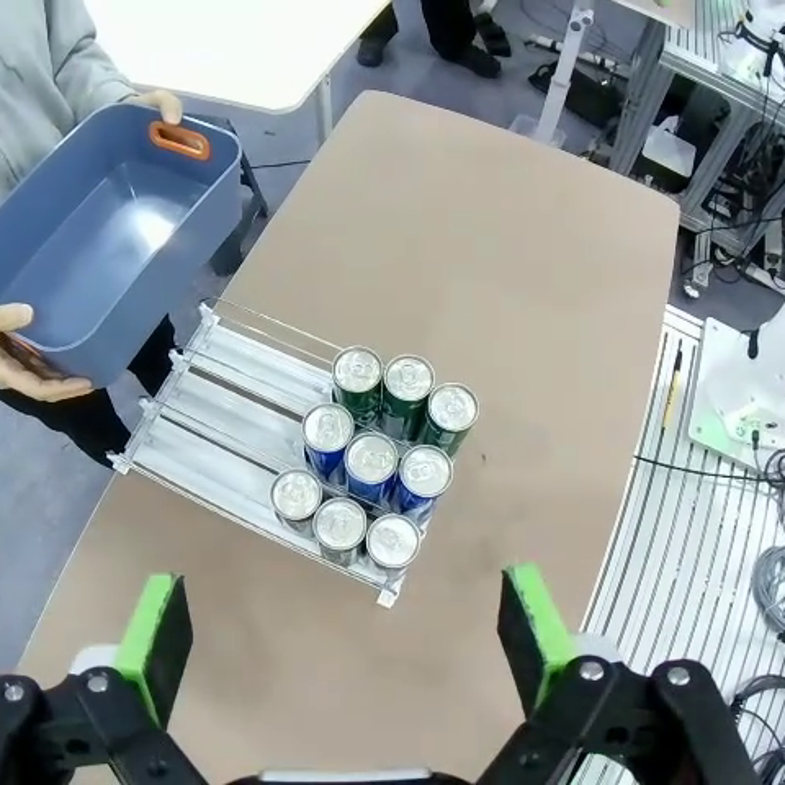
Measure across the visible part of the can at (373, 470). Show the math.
Real span ≈ 4.7 cm
Opposite edges: (345, 470), (394, 470)
Span in the image = 394 - 345 = 49 px
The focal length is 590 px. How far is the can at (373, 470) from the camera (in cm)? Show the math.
Distance = focal length * real span / span in the image = 590 * 4.7 / 49 = 56.6 cm
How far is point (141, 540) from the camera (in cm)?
67.0
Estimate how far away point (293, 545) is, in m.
0.67
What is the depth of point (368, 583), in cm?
64.7
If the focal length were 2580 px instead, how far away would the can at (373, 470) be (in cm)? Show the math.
Distance = focal length * real span / span in the image = 2580 * 4.7 / 49 = 247.5 cm
